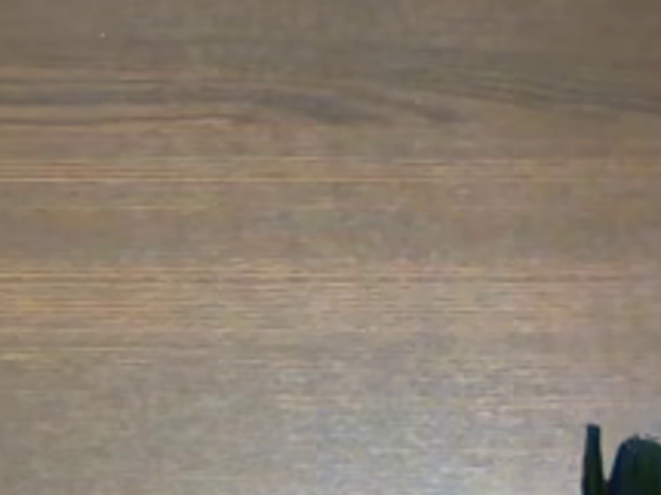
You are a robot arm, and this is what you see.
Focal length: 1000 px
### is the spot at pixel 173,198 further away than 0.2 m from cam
Yes

